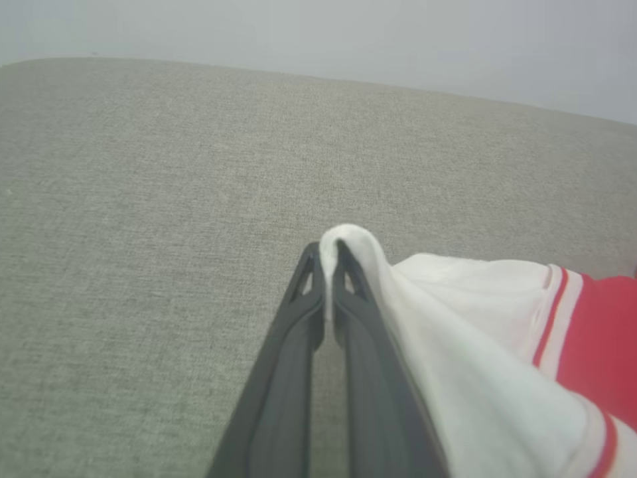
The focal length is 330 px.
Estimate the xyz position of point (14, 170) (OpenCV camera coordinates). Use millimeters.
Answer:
(-195, -44, 210)

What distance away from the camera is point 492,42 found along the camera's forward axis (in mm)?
494

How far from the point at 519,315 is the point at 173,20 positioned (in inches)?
24.11

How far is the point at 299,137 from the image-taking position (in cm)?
25.5

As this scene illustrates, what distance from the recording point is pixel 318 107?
296 millimetres

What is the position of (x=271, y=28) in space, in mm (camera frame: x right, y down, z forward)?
(-74, -333, 502)

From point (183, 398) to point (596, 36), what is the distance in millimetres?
735

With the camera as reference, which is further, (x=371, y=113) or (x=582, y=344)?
(x=371, y=113)

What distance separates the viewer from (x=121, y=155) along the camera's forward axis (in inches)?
8.86

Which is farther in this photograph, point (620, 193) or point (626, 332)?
point (620, 193)

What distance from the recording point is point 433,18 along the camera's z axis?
0.477 m

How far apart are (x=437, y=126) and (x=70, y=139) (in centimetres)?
29.5

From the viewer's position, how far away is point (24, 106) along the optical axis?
269 millimetres

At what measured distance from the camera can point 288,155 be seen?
237 millimetres

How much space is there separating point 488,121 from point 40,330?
371mm

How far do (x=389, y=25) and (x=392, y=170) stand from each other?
388mm

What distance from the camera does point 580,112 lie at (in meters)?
0.569

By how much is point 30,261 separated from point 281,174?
0.142 m

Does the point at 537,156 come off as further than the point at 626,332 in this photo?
Yes

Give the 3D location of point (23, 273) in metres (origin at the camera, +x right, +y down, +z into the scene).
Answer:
(-0.143, 0.017, 0.162)

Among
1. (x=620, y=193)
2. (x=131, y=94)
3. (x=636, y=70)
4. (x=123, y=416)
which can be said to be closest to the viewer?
(x=123, y=416)

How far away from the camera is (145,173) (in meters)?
0.213

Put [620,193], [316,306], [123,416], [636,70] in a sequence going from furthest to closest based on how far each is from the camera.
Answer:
1. [636,70]
2. [620,193]
3. [123,416]
4. [316,306]
